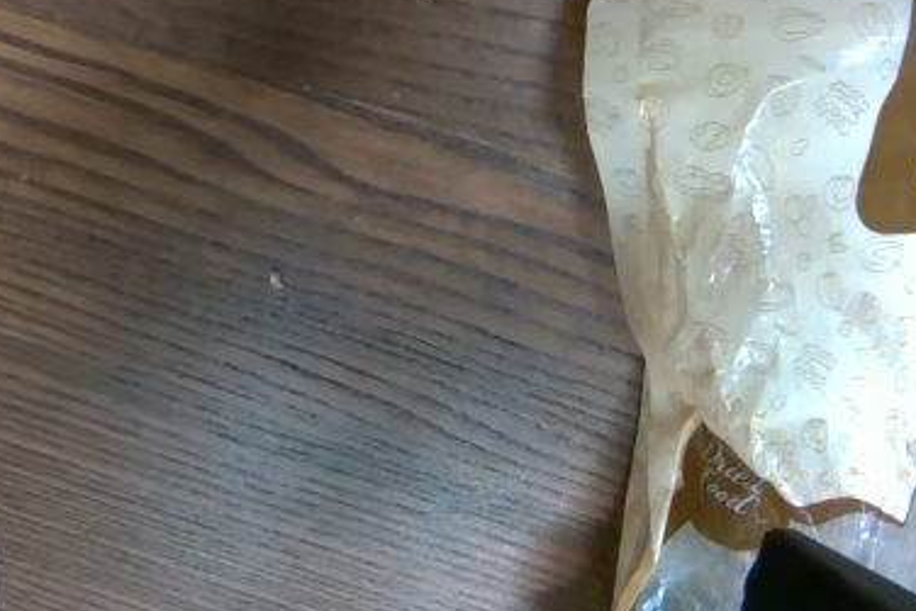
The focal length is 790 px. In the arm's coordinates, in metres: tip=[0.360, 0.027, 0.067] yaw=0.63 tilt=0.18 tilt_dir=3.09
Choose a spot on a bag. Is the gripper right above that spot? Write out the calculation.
Bag: pixel (863, 15)
Where the gripper would land: (405, 331)
Gap right in the image ≈ 0.065 m
Gap up in the image ≈ 0.064 m
Image right, in the arm's axes = (cos(yaw), sin(yaw)) = (cos(0.63), sin(0.63)) = (0.808, 0.589)
Image up, in the arm's axes = (-sin(yaw), cos(yaw)) = (-0.589, 0.808)
Move = gap right × image right + gap up × image up = 0.065 × (0.808, 0.589) + 0.064 × (-0.589, 0.808) = (0.015, 0.090) m
New position = tip + move = (0.360, 0.027) + (0.015, 0.090) = (0.375, 0.117) m
Distance to move = √(0.015² + 0.090²) = 0.091 m
Lined up (within 0.02 m)? 0.091 ≥ 0.02, so no
